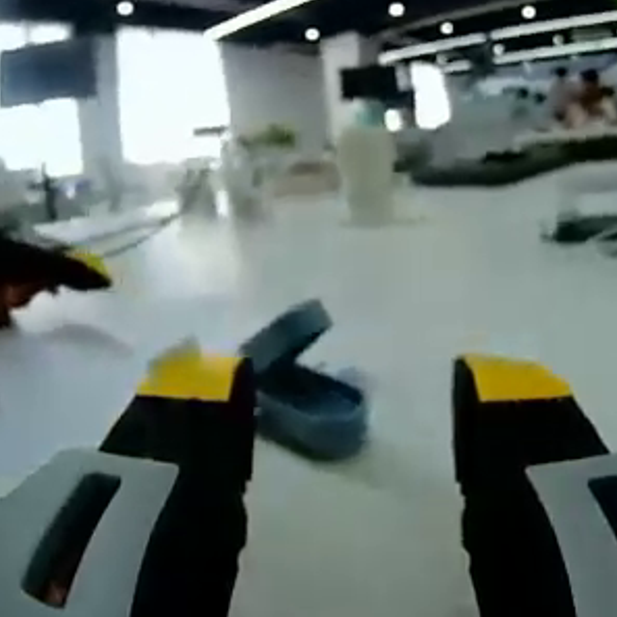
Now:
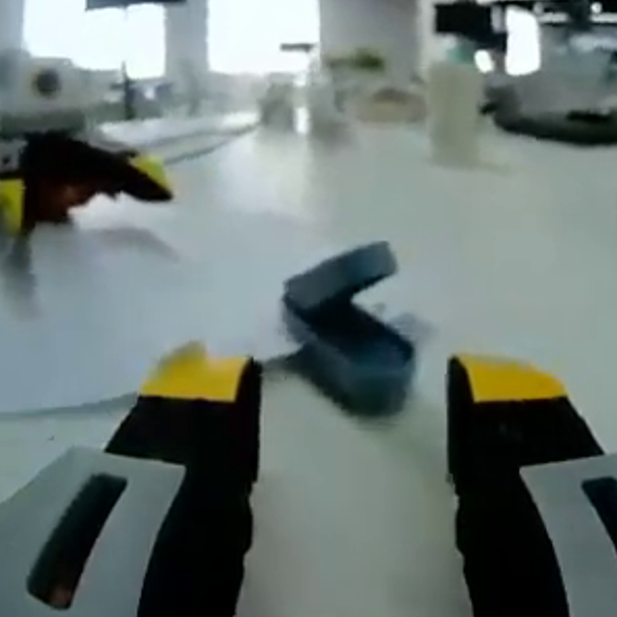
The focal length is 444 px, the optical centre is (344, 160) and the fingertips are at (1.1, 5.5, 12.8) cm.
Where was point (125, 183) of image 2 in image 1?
[64, 277]
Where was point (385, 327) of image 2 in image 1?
[332, 380]
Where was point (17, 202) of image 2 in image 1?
out of view
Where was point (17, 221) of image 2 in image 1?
out of view
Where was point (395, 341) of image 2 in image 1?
[344, 391]
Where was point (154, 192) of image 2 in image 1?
[94, 280]
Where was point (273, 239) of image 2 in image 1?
[210, 319]
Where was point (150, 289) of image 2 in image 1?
[97, 378]
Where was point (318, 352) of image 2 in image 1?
[271, 410]
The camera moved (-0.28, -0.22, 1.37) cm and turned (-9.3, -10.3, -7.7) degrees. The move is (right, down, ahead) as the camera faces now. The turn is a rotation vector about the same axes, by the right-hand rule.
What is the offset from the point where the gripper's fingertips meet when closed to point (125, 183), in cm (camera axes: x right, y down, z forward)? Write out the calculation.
In image 1: (64, 277)
Lens distortion: too large to triangulate
Estimated depth ≈ 28.2 cm
Right of the camera ≈ -15.3 cm
Down from the camera ≈ 1.7 cm
From the fingertips = (right, down, depth) − fingertips = (-15.3, 1.7, 28.2) − (1.1, 5.5, 12.8) = (-16.4, -3.8, 15.4) cm
If I closed now, would that point be between the fingertips? no
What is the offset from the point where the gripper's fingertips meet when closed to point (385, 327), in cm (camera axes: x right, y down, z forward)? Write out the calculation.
In image 1: (332, 380)
Lens distortion: too large to triangulate
Estimated depth ≈ 14.9 cm
Right of the camera ≈ 1.4 cm
Down from the camera ≈ 5.9 cm
From the fingertips = (right, down, depth) − fingertips = (1.4, 5.9, 14.9) − (1.1, 5.5, 12.8) = (0.3, 0.4, 2.1) cm
If I closed now, would that point be between the fingertips? no
